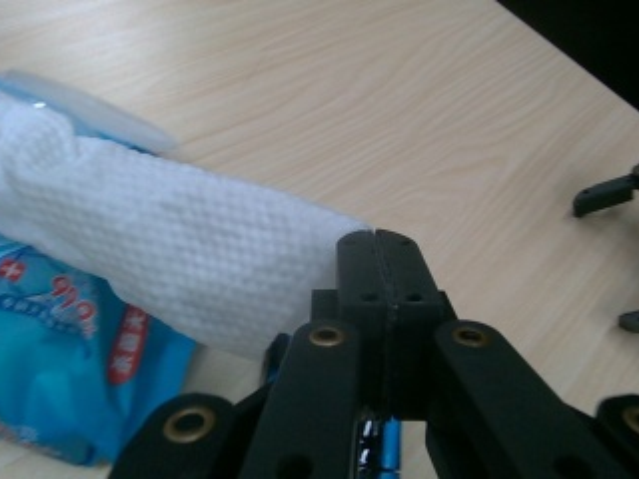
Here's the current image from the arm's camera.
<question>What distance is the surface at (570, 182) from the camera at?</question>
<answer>34.0 centimeters</answer>
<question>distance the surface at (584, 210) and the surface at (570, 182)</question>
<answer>3.8 centimeters</answer>
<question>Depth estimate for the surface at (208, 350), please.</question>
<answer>21.5 centimeters</answer>
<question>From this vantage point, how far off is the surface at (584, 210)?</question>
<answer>31.2 centimeters</answer>
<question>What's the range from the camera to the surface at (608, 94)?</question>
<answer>42.1 centimeters</answer>
